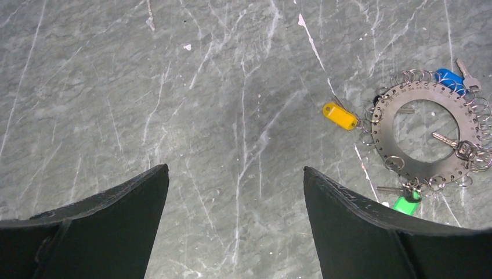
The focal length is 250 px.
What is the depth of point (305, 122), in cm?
34.6
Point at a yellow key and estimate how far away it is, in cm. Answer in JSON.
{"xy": [335, 113], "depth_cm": 34.0}
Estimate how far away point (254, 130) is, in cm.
34.8
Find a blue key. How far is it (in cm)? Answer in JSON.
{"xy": [446, 74], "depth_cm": 34.4}
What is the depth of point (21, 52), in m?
0.40
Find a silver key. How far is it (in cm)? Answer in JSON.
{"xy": [472, 84], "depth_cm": 34.1}
